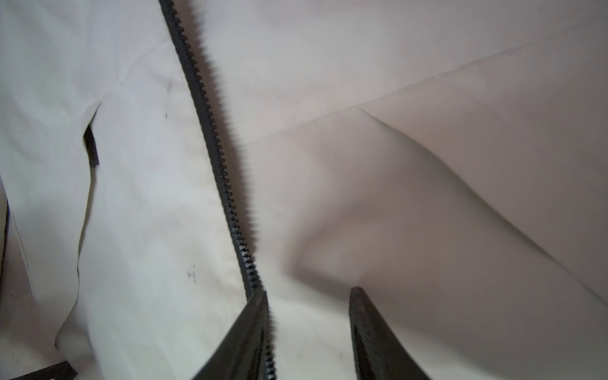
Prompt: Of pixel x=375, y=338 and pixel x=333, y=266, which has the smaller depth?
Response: Pixel x=375, y=338.

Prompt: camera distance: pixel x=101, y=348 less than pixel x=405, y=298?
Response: No.

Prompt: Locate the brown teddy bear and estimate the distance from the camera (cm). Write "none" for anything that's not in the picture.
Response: none

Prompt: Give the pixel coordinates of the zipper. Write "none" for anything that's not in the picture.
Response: x=213, y=131

